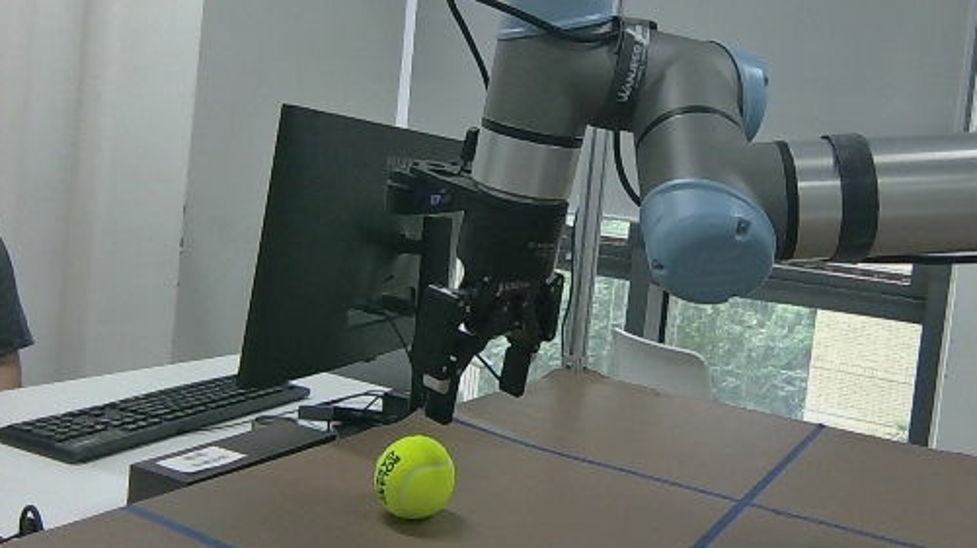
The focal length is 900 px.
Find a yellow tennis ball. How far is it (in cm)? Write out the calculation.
Position in the image: (416, 474)
Edges: (414, 435), (414, 517)
Apparent size = 517 - 435 = 82 px
Physical size ≈ 6.7 cm
Distance = focal length × physical size / apparent size = 900 × 6.7 / 82 = 73.5 cm
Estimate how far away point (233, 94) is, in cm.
238.9
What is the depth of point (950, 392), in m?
2.240
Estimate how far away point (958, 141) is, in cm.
52.5
